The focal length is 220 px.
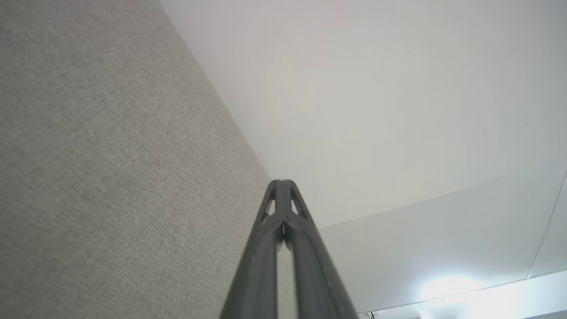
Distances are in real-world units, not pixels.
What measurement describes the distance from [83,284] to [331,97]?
53.6cm

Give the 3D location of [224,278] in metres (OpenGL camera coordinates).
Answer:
(-0.056, -0.128, -0.215)

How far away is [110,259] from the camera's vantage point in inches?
5.36

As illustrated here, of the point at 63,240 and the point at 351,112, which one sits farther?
the point at 351,112

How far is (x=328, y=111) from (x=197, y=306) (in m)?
0.498

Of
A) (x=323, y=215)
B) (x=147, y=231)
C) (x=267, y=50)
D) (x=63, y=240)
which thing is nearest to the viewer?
(x=63, y=240)

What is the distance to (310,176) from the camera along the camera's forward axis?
27.90 inches

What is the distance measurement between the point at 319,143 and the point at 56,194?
567 millimetres

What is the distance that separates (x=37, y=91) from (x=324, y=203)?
0.758 m

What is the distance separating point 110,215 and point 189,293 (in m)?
0.090

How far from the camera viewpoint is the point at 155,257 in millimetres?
162

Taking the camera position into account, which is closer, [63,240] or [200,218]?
[63,240]

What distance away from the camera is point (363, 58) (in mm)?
484

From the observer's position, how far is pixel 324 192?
0.748 metres

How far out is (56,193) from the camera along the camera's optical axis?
0.122m

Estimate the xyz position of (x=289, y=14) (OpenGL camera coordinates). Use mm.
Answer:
(20, 287, -452)

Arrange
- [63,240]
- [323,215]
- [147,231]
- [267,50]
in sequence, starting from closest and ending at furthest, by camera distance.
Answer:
[63,240] < [147,231] < [267,50] < [323,215]

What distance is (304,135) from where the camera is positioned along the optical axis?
24.49 inches

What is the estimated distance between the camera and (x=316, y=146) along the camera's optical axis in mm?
640

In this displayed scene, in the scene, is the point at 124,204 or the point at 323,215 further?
the point at 323,215

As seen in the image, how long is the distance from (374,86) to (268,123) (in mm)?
285

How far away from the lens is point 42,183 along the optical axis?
117 mm

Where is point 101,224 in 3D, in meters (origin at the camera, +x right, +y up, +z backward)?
(-0.117, -0.048, -0.138)
